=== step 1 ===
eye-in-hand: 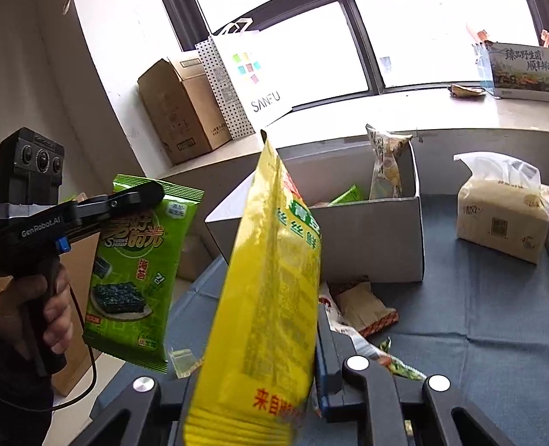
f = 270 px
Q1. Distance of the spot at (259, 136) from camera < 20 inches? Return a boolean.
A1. False

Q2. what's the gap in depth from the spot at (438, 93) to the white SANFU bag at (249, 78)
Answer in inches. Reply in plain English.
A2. Around 10.3 inches, I think.

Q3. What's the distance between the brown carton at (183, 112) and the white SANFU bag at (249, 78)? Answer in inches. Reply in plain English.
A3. About 10.6 inches.

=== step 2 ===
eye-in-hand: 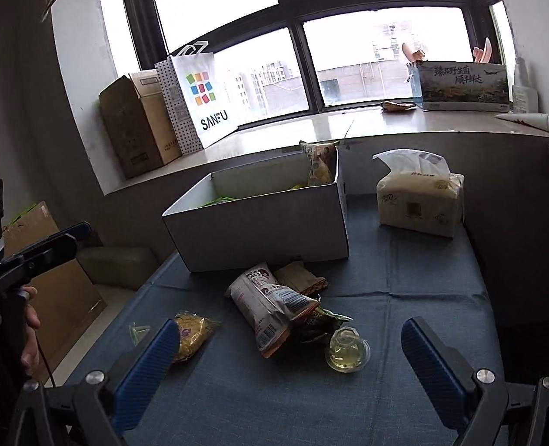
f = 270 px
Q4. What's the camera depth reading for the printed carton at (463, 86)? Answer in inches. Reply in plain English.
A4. It's about 22.2 inches away.

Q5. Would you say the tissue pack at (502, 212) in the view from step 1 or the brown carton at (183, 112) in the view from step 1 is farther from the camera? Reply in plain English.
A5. The brown carton, by depth.

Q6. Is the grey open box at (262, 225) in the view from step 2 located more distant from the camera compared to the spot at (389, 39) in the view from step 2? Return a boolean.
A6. False

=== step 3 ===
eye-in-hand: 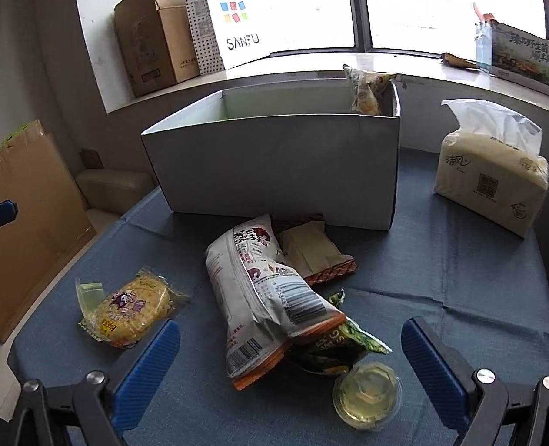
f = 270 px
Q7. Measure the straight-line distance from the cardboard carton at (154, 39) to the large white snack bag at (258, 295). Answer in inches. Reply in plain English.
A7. Somewhere around 34.9 inches.

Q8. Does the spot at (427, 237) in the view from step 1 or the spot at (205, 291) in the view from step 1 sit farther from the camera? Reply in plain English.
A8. The spot at (205, 291) in the view from step 1, it's more distant.

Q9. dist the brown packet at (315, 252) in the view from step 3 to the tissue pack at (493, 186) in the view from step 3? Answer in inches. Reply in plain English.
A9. Estimated: 8.3 inches.

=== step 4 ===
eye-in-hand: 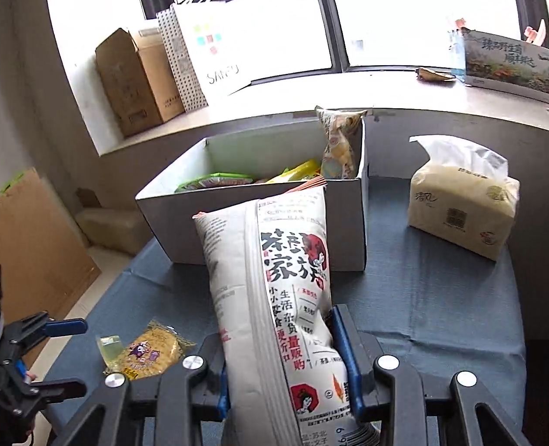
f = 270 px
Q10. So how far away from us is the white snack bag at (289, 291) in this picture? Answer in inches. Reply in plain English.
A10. Maybe 3.5 inches.

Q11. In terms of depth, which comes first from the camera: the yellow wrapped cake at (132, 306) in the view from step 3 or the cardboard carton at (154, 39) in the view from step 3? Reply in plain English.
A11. I'd say the yellow wrapped cake.

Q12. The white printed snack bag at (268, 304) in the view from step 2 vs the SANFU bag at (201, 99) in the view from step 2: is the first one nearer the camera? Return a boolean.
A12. True

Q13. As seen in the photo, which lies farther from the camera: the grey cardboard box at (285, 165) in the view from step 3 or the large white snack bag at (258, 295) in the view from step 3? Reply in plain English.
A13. My answer is the grey cardboard box.

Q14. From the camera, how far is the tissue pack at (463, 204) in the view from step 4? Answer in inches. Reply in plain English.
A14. Depth: 9.6 inches.

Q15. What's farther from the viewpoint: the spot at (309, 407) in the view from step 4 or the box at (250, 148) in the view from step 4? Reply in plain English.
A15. The box at (250, 148) in the view from step 4, by depth.

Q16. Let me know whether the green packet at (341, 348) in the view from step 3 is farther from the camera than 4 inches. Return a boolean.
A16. True

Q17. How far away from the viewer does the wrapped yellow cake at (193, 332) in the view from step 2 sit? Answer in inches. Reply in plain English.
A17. It's about 12.1 inches away.

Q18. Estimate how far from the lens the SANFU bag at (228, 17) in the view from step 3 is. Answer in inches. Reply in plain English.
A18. The SANFU bag at (228, 17) in the view from step 3 sits about 27.5 inches away.

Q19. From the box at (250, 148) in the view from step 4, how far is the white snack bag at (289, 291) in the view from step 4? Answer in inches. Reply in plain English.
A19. They're about 15.9 inches apart.

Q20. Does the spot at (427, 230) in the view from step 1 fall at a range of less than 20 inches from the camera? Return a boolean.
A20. True

